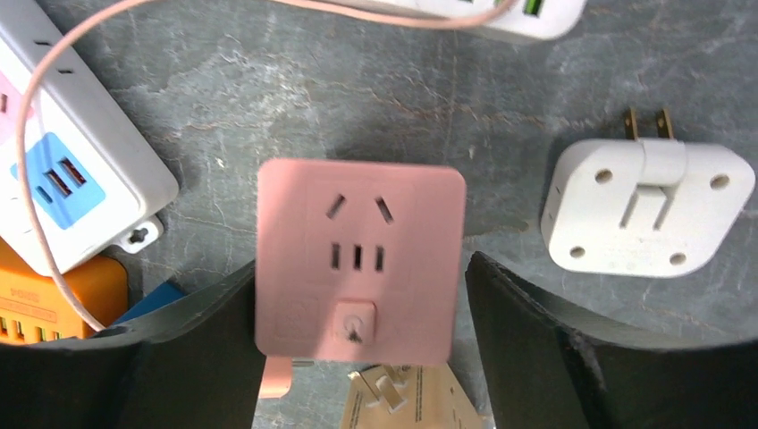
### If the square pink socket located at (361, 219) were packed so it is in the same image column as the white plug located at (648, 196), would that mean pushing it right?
Yes.

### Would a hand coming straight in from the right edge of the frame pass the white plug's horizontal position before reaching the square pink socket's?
Yes.

